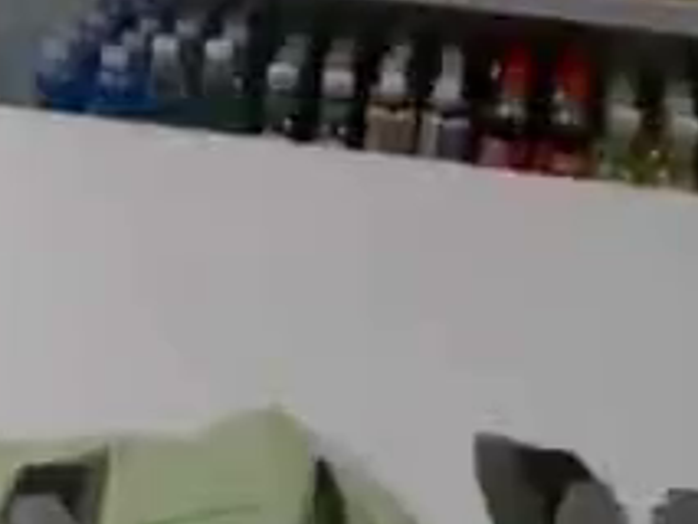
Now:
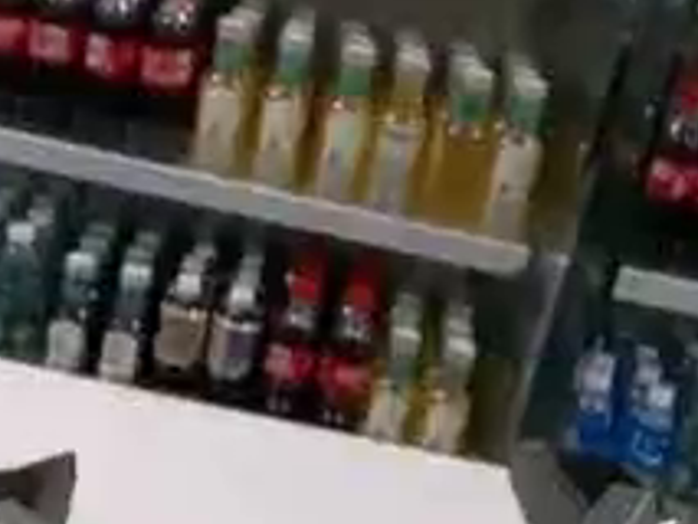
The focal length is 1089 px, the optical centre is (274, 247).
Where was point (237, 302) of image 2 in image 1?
[443, 98]
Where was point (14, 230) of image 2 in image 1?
[212, 49]
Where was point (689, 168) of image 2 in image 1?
out of view
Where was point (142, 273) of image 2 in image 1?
[343, 78]
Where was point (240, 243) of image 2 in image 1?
[439, 39]
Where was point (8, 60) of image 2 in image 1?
out of view
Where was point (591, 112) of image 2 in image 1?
out of view
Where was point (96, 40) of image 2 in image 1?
out of view
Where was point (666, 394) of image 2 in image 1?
out of view
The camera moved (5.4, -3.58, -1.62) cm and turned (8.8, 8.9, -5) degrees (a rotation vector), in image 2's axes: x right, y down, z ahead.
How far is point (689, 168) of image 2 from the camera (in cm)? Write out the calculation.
Match in image 1: out of view, so can't triangulate
Depth: about 132.7 cm
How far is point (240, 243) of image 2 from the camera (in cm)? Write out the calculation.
Match in image 1: (439, 39)
Lens distortion: small
Corrected for the turn = (439, 39) rotated by (-8.8, -8.9, 5) degrees = (277, 218)
Shift in x = 277 - 240 = 37 px
Pixels from centre = 277 - 274 = 3 px
Depth = (focal length * move right - pixels from centre * move ahead) / shift = (1089 * 5.4 - 3 * (-1.62)) / 37 = (5880.6 - (-4.86)) / 37 = 5885.46 / 37 = 159.1 cm
